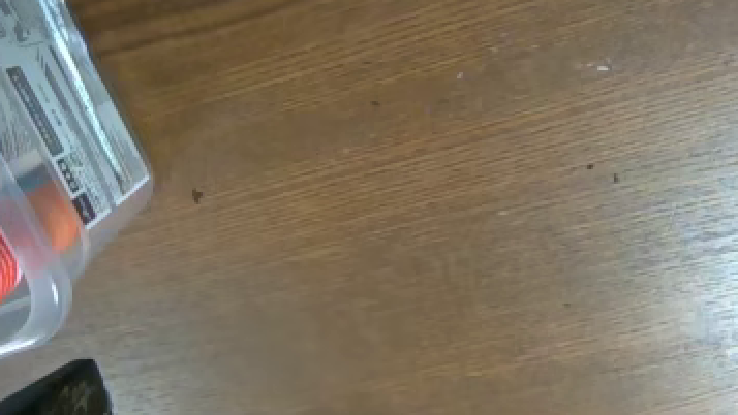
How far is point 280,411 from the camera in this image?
0.331 meters

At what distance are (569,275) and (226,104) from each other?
162 millimetres

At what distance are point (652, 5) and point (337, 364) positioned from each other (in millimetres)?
206

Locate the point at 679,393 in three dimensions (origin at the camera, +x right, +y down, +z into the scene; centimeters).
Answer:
(14.1, 8.4, 30.3)

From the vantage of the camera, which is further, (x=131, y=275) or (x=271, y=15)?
(x=131, y=275)

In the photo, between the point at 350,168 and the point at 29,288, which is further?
the point at 350,168

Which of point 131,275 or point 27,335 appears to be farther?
point 131,275

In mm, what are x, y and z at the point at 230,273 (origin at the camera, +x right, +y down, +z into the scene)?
(-61, 29, 307)

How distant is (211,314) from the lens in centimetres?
31.6

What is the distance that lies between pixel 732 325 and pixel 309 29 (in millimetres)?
221

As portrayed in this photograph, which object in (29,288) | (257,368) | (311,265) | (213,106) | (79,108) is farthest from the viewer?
(257,368)

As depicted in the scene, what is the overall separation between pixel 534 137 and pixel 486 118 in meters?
0.021

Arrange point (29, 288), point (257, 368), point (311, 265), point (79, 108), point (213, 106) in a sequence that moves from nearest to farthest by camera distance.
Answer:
point (29, 288), point (79, 108), point (213, 106), point (311, 265), point (257, 368)

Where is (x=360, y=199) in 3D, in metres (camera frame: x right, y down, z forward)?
(-0.003, -0.004, 0.286)

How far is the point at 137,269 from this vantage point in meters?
0.311

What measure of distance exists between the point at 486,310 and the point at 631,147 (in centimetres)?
9.4

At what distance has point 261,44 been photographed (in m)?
0.266

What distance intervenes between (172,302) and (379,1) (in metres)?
0.166

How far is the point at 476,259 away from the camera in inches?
11.42

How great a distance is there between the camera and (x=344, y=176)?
283mm

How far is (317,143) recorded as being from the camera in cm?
27.9

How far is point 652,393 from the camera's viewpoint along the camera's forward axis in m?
0.304

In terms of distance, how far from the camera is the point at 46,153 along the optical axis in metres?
0.220
